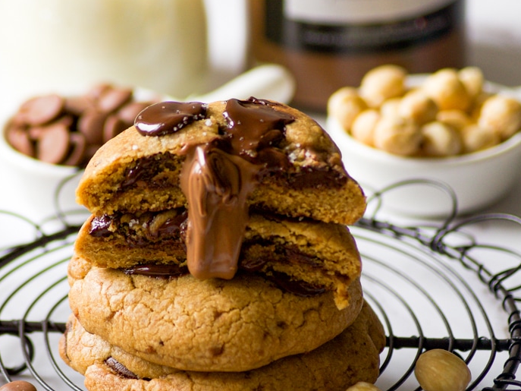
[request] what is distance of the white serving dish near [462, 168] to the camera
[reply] 42.6 cm
